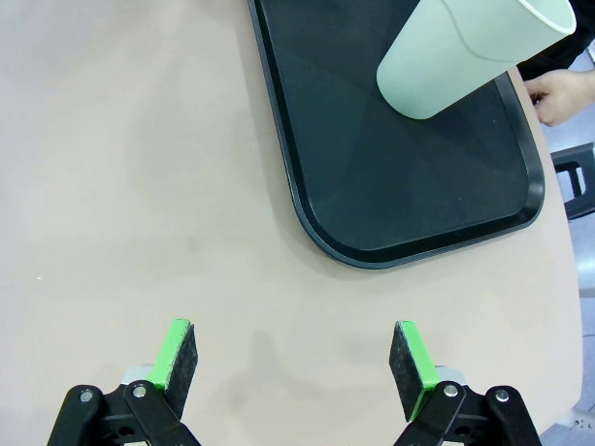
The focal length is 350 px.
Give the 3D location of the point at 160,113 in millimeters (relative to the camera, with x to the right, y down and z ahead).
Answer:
(-104, -84, 246)

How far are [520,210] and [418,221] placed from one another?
0.126 metres

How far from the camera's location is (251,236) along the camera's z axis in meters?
0.246

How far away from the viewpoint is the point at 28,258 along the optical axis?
0.680 ft

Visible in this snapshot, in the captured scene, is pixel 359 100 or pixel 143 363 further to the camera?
pixel 359 100

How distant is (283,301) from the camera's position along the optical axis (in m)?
0.243

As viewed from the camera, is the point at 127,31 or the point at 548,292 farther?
the point at 548,292

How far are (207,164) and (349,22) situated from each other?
19.1 centimetres

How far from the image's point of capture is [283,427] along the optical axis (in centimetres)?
22.7

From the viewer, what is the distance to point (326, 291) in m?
0.250

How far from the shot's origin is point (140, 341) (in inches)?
8.56

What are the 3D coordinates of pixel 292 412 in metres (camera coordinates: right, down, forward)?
(-0.003, 0.138, 0.230)

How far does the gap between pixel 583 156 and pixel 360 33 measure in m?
1.349

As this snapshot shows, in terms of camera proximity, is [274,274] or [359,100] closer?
[274,274]

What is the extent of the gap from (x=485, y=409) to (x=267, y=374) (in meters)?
0.180

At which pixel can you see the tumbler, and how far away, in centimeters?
(473,46), 17.1 centimeters

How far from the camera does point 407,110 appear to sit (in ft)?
0.896

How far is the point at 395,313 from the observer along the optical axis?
25.8cm
